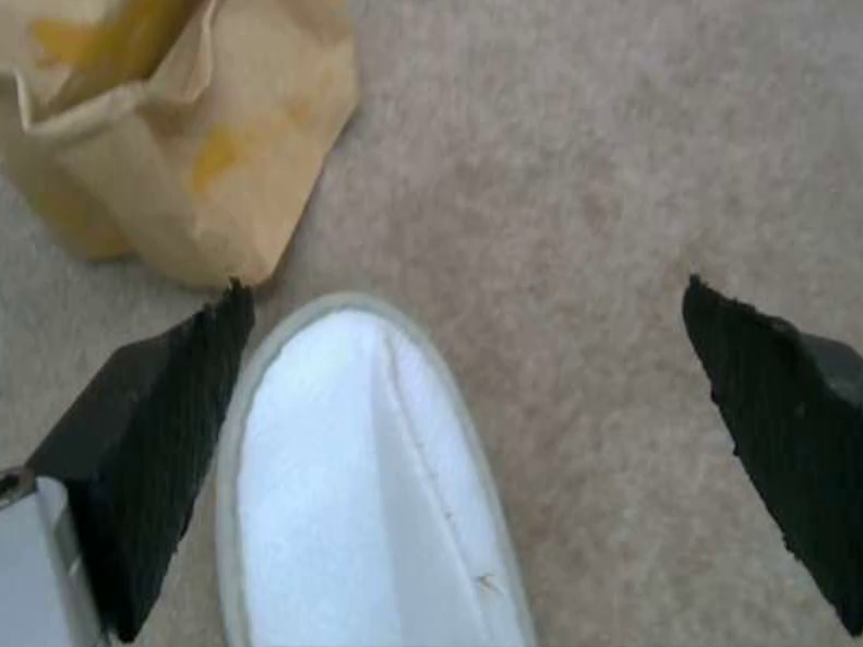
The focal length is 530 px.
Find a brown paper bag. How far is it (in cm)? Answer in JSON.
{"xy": [106, 123], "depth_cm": 16.9}
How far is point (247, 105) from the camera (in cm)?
23.8
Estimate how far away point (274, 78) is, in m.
0.249
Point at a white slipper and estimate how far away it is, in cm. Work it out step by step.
Position in the image: (363, 538)
Opposite edges: (217, 477), (488, 470)
Size in pixels = sqrt((488 - 217)^2 + (477 - 470)^2) = 271 px
Physical size: about 10.5 cm
Distance = focal length * physical size / size in pixels = 530 * 10.5 / 271 = 20.5 cm
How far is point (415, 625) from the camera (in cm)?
18.3
